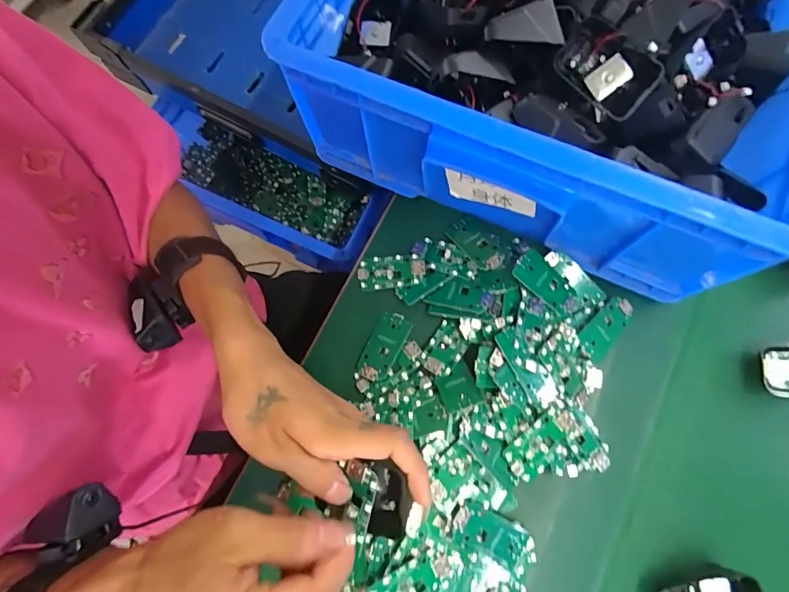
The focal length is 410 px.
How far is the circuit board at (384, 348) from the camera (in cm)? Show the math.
Edge pixels: (397, 313), (367, 370)
True size: about 5.8 cm
Size in the image = sqrt((397 - 367)^2 + (370 - 313)^2) = 64 px
Distance from the camera = focal length * true size / size in the image = 410 * 5.8 / 64 = 37.2 cm
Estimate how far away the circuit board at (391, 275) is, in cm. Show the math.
Edge pixels: (356, 275), (426, 269)
True size: about 6.7 cm
Size in the image = sqrt((426 - 356)^2 + (275 - 269)^2) = 70 px
Distance from the camera = focal length * true size / size in the image = 410 * 6.7 / 70 = 39.2 cm
